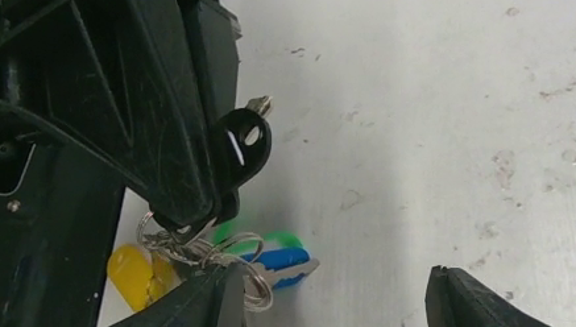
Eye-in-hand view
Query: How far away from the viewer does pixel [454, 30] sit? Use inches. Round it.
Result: roughly 13 in
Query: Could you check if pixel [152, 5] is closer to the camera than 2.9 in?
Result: no
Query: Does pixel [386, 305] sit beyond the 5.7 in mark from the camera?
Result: yes
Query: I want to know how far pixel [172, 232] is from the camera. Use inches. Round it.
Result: roughly 7 in
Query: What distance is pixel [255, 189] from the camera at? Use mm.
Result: roughly 328 mm
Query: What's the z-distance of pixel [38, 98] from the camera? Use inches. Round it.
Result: roughly 8 in
